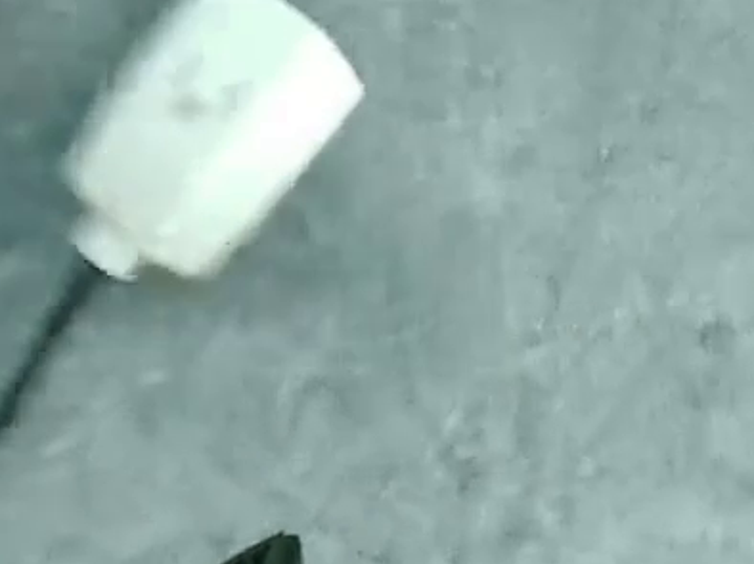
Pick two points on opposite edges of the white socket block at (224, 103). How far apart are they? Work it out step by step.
Real size: about 5.7 cm
Edge pixels: (95, 265), (299, 11)
Apparent size = sqrt((299 - 95)^2 + (265 - 11)^2) = 326 px
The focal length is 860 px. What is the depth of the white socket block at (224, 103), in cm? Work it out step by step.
Depth = focal length * real size / apparent size = 860 * 5.7 / 326 = 15.0 cm
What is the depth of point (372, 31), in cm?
16.5
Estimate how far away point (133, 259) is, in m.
0.158
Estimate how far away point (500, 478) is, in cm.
18.2
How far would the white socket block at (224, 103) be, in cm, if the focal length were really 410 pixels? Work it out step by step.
Depth = focal length * real size / apparent size = 410 * 5.7 / 326 = 7.2 cm
